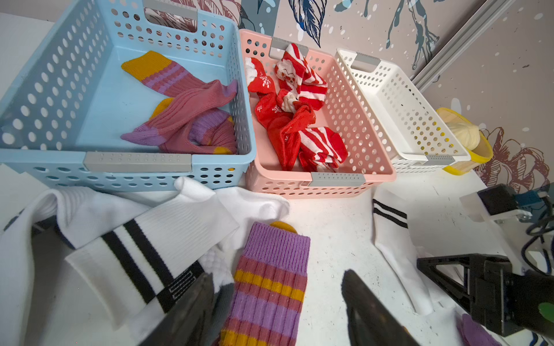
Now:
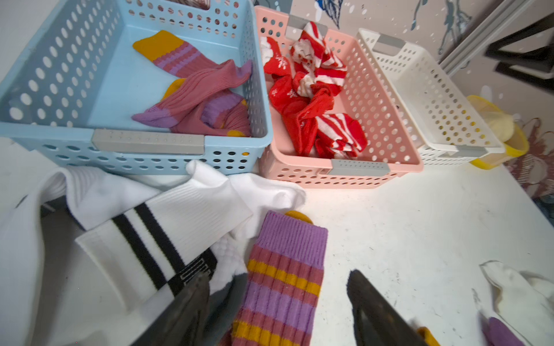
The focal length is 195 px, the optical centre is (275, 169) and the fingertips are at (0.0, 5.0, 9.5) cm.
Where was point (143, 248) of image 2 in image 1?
[132, 263]
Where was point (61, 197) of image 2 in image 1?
[51, 217]
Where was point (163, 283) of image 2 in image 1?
[152, 297]
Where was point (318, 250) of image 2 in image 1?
[301, 258]
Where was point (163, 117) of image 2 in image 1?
[151, 136]
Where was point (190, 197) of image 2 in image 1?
[178, 212]
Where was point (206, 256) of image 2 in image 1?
[194, 269]
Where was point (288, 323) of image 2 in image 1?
[274, 329]
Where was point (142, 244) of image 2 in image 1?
[131, 260]
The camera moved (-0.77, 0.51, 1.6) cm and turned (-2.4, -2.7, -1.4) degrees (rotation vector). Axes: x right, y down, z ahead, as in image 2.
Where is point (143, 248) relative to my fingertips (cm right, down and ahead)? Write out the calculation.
Match in image 1: (132, 263)
Lens distortion: small
Corrected for the turn = (132, 263) rotated by (2.4, 2.7, 1.4) degrees = (146, 247)
Disparity in x = 146 - 143 = 3 px, too small to triangulate
Estimated depth: about 17.6 cm
Right of the camera: about -12.0 cm
Down from the camera: about 6.7 cm
Offset = (right, down, depth) - fingertips = (-12.0, 6.7, 17.6) - (0.0, 5.0, 9.5) = (-12.0, 1.7, 8.1) cm
Between the fingers? no
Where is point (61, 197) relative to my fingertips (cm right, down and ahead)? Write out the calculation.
Match in image 1: (51, 217)
Lens distortion: small
Corrected for the turn = (51, 217) rotated by (2.4, 2.7, 1.4) degrees = (72, 201)
Disparity in x = 72 - 61 = 11 px
Pixels from centre = 72 - 275 = -203 px
Depth = (focal length * move right - pixels from centre * move ahead) / disparity = (195 * (-0.77) - (-203) * 1.6) / 11 = (-150.15 - (-324.8)) / 11 = 174.65 / 11 = 15.9 cm
Right of the camera: about -17.6 cm
Down from the camera: about 2.2 cm
Offset = (right, down, depth) - fingertips = (-17.6, 2.2, 15.9) - (0.0, 5.0, 9.5) = (-17.6, -2.8, 6.4) cm
Between the fingers? no
